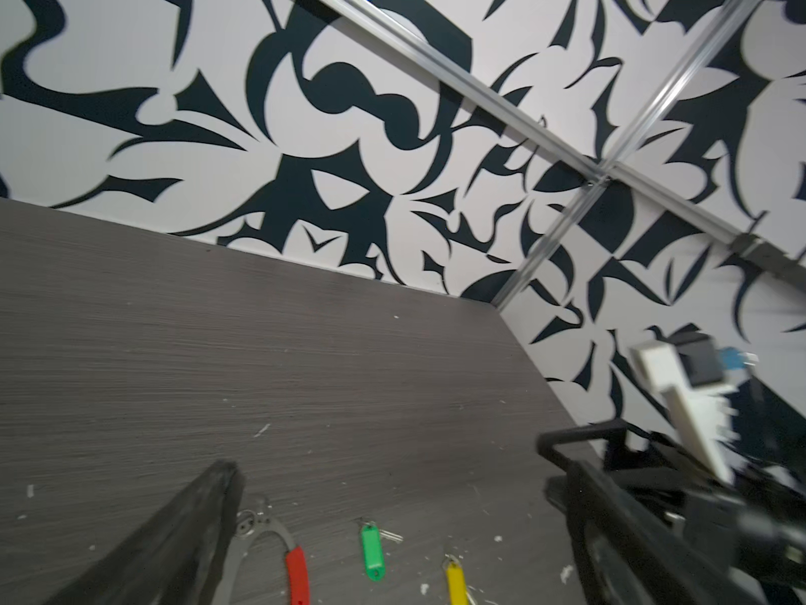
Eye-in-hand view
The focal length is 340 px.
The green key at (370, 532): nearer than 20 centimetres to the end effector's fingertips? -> Nope
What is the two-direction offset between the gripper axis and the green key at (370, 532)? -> Left by 2.8 centimetres, down by 30.7 centimetres
